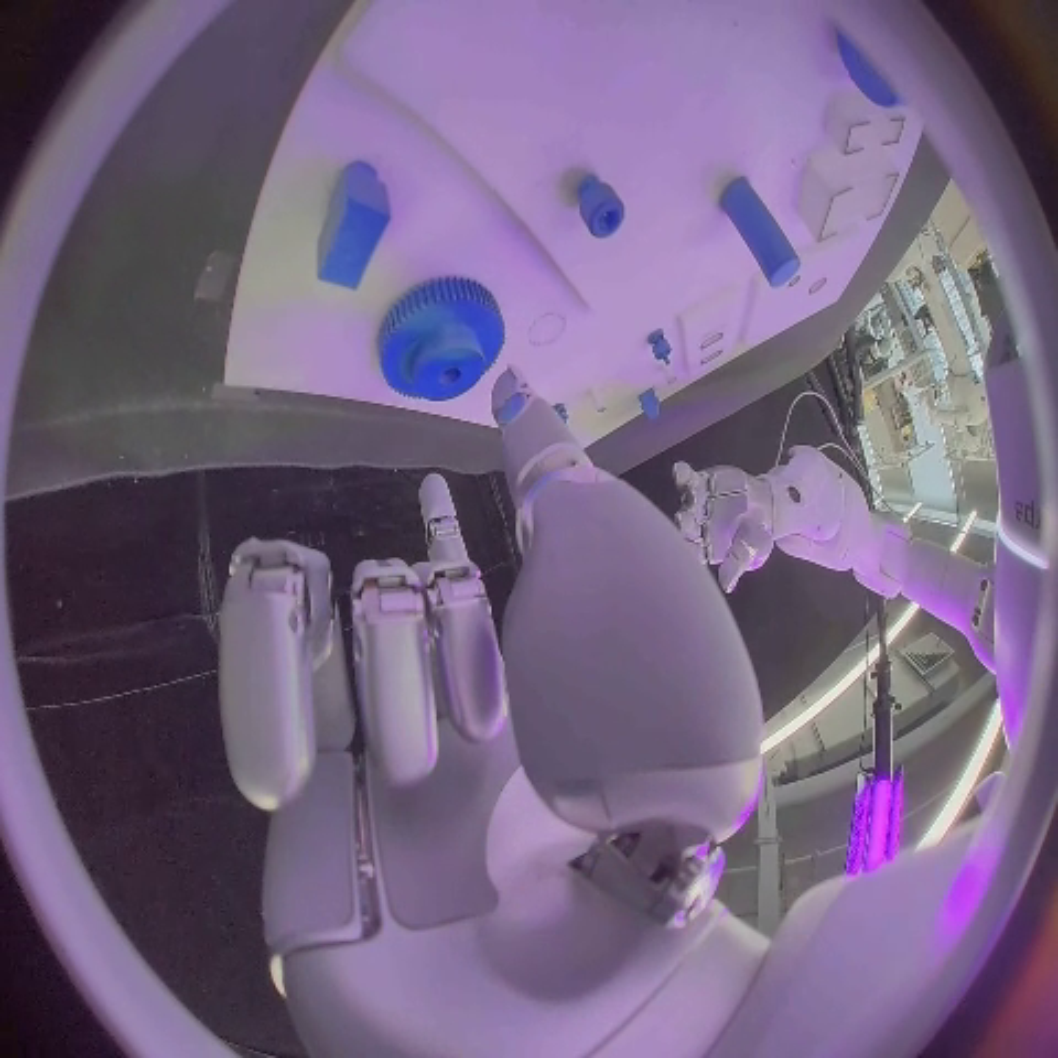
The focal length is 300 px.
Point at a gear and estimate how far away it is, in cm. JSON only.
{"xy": [439, 336], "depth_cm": 10.9}
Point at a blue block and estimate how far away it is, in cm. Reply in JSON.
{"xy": [351, 221], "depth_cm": 4.9}
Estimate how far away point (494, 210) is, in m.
0.08
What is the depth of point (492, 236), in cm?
9.3
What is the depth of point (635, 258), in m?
0.11
